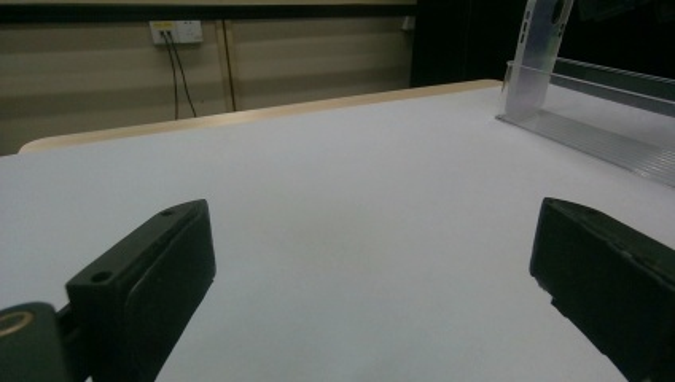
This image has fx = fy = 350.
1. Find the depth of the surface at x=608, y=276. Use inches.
Approximately 2.8 in
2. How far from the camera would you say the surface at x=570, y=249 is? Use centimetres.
Approximately 8.2 cm
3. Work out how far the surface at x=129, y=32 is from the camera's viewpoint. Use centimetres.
Approximately 115.3 cm
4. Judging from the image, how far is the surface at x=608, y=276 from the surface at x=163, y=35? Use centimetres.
Approximately 142.9 cm
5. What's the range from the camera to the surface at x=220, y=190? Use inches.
Approximately 11.3 in
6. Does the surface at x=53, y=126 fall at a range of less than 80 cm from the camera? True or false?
False
